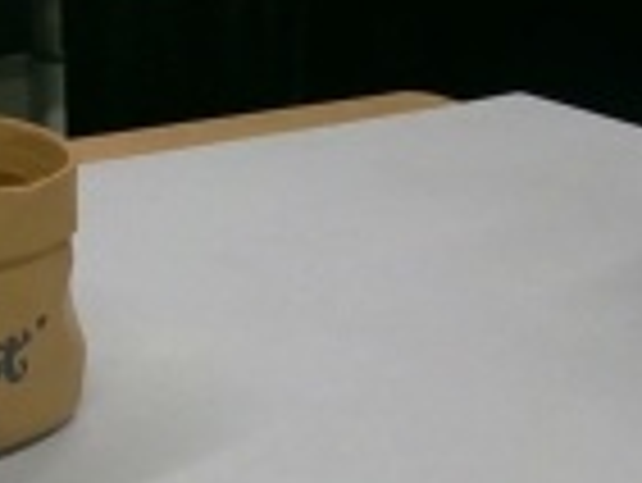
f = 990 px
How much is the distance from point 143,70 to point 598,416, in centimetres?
Approximately 236.4 centimetres.

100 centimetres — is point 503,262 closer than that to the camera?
Yes.

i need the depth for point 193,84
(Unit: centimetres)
Looks like 268.6 centimetres.

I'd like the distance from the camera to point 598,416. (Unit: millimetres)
Roughly 316 millimetres from the viewpoint.

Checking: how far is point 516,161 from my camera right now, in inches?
23.6 inches or so.

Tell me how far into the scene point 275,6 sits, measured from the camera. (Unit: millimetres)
2749 millimetres from the camera.

